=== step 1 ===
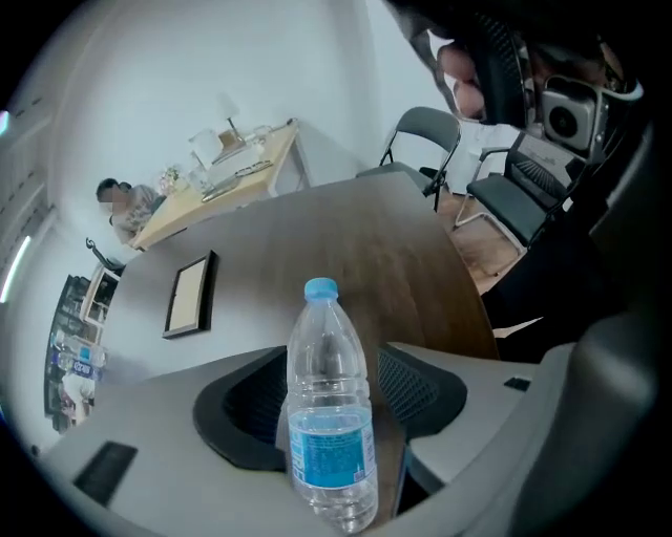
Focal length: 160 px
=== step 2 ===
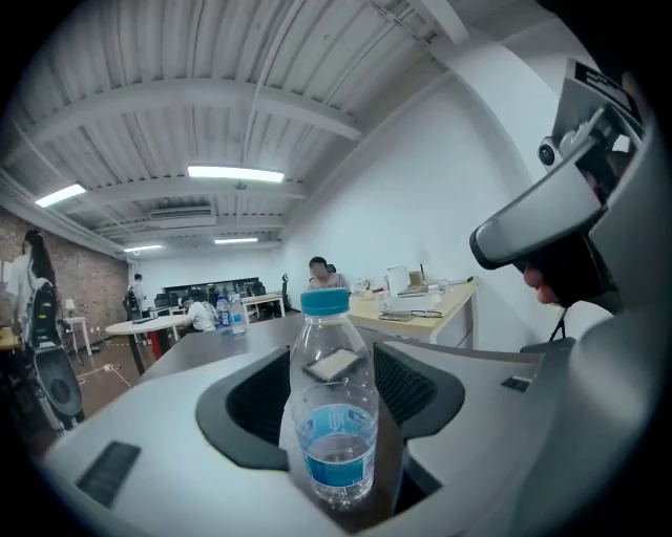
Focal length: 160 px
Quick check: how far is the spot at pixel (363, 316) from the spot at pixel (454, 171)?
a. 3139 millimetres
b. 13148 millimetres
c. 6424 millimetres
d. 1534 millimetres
d
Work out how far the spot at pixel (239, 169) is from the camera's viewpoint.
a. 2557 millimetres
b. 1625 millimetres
b
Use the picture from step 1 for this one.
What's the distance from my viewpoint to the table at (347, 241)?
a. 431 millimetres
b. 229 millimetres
b
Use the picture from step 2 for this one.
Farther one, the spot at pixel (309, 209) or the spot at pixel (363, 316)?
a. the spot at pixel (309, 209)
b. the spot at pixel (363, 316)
a
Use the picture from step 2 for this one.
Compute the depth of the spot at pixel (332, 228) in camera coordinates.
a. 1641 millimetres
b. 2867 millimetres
b
